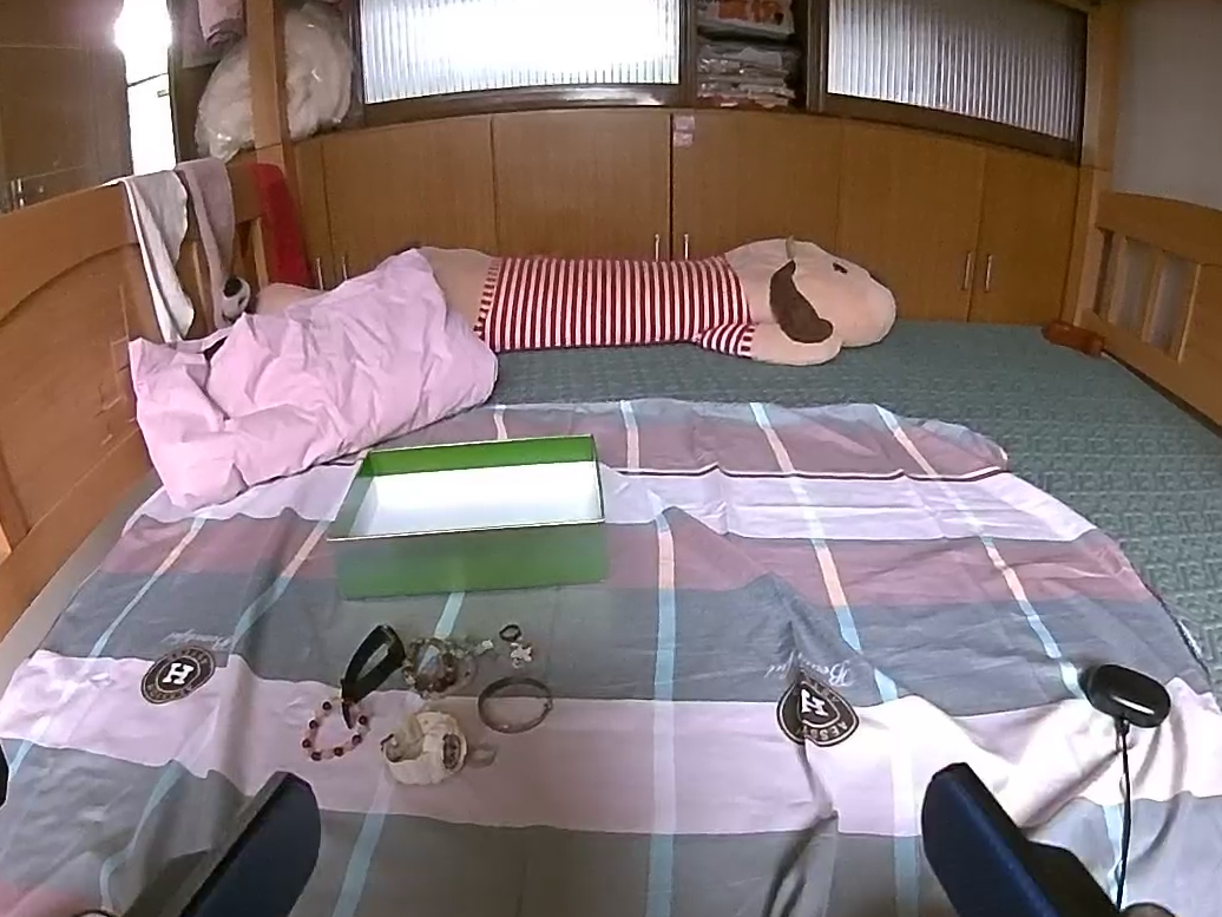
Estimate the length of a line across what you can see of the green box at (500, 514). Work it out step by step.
Real size ≈ 30.9 cm
Endpoints: (328, 527), (603, 507)
Size in pixels = √((603 - 328)² + (527 - 507)²) = 276 px
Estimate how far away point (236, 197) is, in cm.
109.5
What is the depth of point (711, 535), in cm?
76.2
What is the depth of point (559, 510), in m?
0.84
